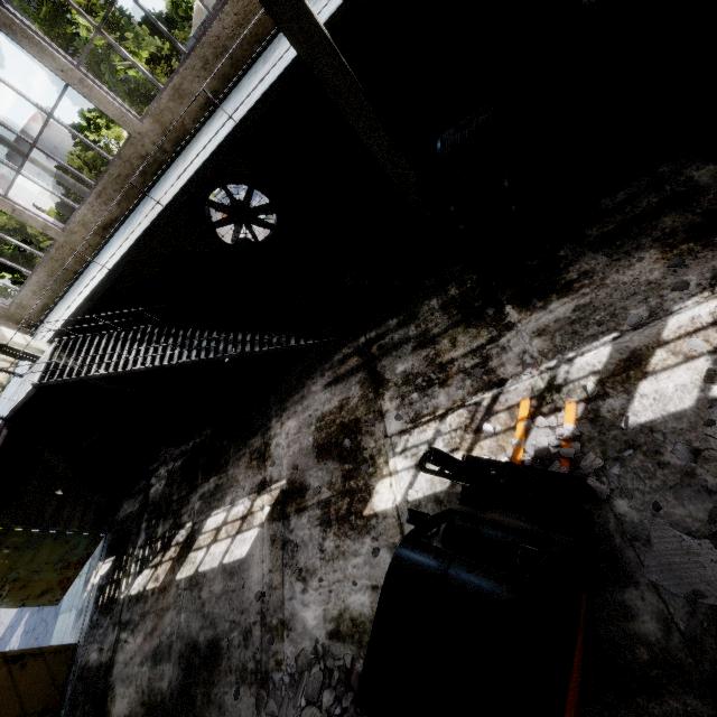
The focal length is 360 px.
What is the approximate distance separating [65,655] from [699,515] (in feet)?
47.9

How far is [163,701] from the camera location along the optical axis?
7.25 meters

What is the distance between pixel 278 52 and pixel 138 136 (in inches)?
161

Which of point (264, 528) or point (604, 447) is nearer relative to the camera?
point (604, 447)

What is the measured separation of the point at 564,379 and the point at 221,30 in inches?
358

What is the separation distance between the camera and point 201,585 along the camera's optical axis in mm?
7980

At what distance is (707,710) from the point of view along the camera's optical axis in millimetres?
3209

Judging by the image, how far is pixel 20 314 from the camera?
11.9 meters

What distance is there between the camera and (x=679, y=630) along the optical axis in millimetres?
3500

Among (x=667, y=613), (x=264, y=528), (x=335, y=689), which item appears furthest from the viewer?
(x=264, y=528)

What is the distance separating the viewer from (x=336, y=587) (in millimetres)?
5934

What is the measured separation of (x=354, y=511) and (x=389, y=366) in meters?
2.77

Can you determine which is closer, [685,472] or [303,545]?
[685,472]

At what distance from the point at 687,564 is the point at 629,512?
61cm

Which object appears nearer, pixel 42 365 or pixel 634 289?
pixel 634 289

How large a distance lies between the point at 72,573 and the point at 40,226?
35.2ft

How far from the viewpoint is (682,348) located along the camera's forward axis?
14.4ft

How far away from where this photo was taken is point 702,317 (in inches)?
173

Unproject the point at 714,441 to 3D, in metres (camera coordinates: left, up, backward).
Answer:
(-3.86, -0.91, -3.89)

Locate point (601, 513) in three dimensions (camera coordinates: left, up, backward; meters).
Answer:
(-2.86, -1.83, -4.23)

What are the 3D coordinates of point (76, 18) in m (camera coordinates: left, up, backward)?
(15.19, 18.33, -19.33)

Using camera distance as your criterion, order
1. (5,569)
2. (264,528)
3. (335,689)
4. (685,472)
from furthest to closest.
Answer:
(5,569)
(264,528)
(335,689)
(685,472)

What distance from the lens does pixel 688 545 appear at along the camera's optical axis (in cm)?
369
